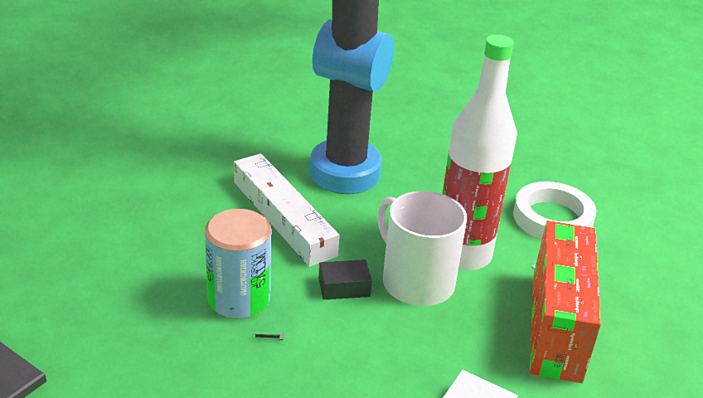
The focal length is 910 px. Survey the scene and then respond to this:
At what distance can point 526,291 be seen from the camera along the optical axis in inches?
44.54

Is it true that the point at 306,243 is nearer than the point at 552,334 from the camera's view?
No

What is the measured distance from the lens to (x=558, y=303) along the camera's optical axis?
98.1 centimetres

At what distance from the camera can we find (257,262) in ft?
3.334

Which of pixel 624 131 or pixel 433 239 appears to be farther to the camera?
pixel 624 131

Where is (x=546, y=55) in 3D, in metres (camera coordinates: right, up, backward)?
(0.354, 0.259, -1.657)

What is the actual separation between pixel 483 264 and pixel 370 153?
0.244 metres

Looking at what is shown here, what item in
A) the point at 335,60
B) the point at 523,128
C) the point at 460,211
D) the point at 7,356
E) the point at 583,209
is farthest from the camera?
the point at 523,128

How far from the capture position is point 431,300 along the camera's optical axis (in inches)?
43.10

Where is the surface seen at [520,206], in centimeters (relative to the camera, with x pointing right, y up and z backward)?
(22.8, -1.1, -123.3)

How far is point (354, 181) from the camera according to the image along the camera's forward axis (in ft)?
4.122

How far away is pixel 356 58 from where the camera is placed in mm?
1156

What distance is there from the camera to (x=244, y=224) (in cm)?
102.6

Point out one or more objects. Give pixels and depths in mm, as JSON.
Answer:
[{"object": "box", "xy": [286, 210], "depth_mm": 1174}, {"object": "bottle", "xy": [482, 155], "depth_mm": 1055}, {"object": "block", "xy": [345, 279], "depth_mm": 1086}]

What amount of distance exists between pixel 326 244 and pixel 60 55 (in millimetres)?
684

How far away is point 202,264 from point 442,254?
300 millimetres

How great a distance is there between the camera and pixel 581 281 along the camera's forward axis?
1.012 metres

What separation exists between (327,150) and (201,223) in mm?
205
